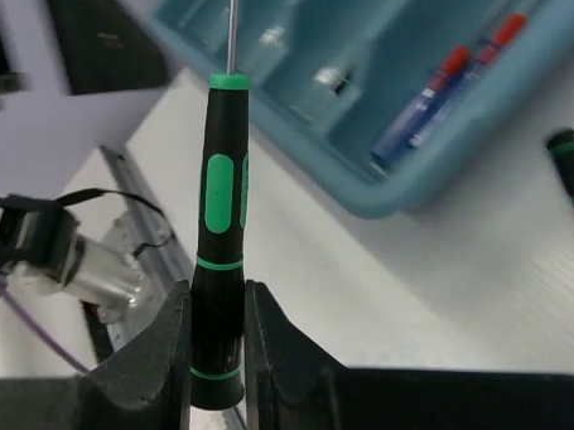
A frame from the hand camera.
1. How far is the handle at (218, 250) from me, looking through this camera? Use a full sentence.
Looking through the camera, the handle at (218, 250) is about 0.133 meters away.
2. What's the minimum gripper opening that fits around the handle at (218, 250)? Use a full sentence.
The handle at (218, 250) has a width of 0.012 meters.
